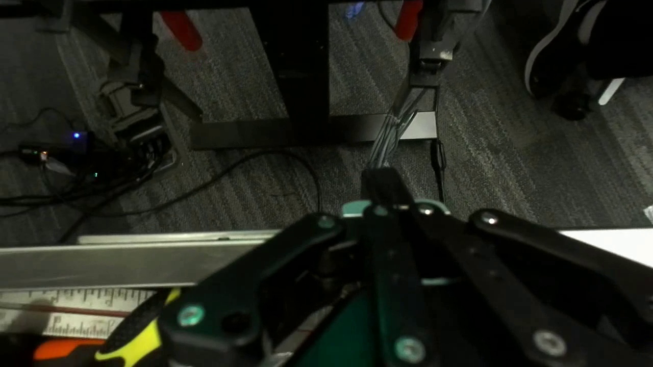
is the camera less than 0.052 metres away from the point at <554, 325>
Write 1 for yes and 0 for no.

0

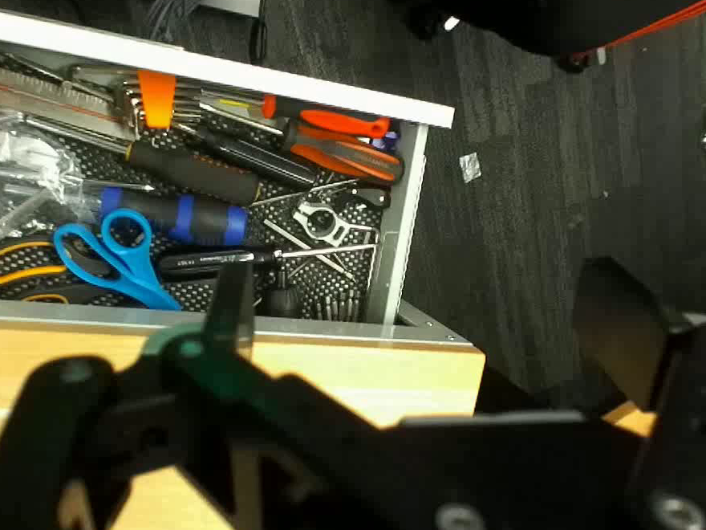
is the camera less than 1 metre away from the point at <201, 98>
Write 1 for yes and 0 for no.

1

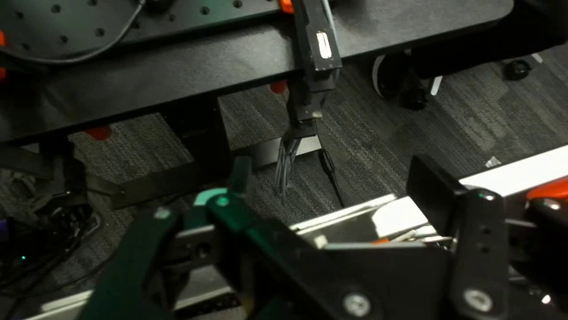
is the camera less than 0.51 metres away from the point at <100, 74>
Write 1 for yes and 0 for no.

1

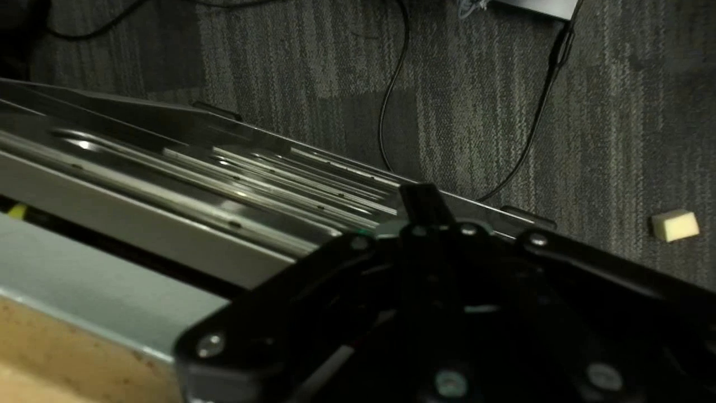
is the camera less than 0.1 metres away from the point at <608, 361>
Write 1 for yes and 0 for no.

1

